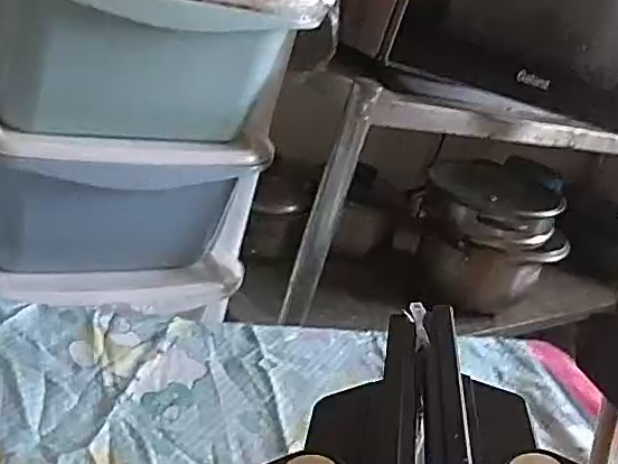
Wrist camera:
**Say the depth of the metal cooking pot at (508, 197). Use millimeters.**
1108 millimeters

